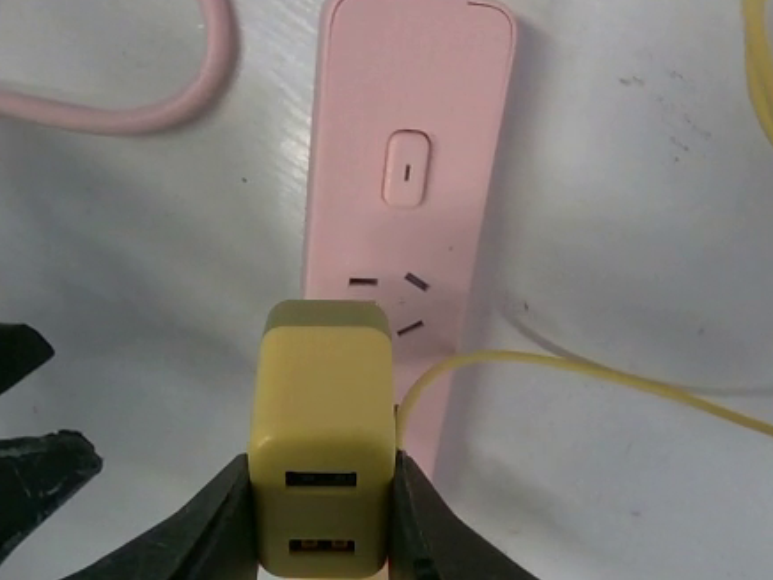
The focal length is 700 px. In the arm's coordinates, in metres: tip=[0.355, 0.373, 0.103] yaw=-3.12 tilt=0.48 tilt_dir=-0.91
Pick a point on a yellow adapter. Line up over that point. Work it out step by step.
Yellow adapter: pixel (321, 446)
Spot straight below the gripper: (392, 356)
Offset right in the image: about 0.006 m, ignoring height (the point only appears left of the landing spot because of the viewpoint)
Offset up in the image: about 0.019 m, ignoring height (the point only appears below the landing spot because of the viewpoint)
Image right, in the arm's axes = (cos(yaw), sin(yaw)) = (cos(-3.12), sin(-3.12)) = (-1.000, -0.022)
Image up, in the arm's axes = (-sin(yaw), cos(yaw)) = (0.022, -1.000)
Move = offset right * image right + offset up * image up = 0.006 * (-1.000, -0.022) + 0.019 * (0.022, -1.000) = (-0.006, -0.019) m
Goal = tip + move = (0.355, 0.373) + (-0.006, -0.019) = (0.349, 0.354) m
Length of the move = sqrt((-0.006)^2 + (-0.019)^2) = 0.01992 m
Lined up to begin with (within 0.02 m)? 0.01992 < 0.02, so yes
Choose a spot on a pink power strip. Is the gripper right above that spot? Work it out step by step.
Pink power strip: pixel (415, 61)
Spot straight below the gripper: (392, 356)
Offset right in the image: about 0.005 m
Offset up in the image: about 0.076 m
Image right, in the arm's axes = (cos(yaw), sin(yaw)) = (cos(-3.12), sin(-3.12)) = (-1.000, -0.022)
Image up, in the arm's axes = (-sin(yaw), cos(yaw)) = (0.022, -1.000)
Move = offset right * image right + offset up * image up = 0.005 * (-1.000, -0.022) + 0.076 * (0.022, -1.000) = (-0.003, -0.076) m
Goal = tip + move = (0.355, 0.373) + (-0.003, -0.076) = (0.352, 0.297) m
Length of the move = sqrt((-0.003)^2 + (-0.076)^2) = 0.076 m
Lined up (within 0.02 m)? 0.076 >= 0.02, so no
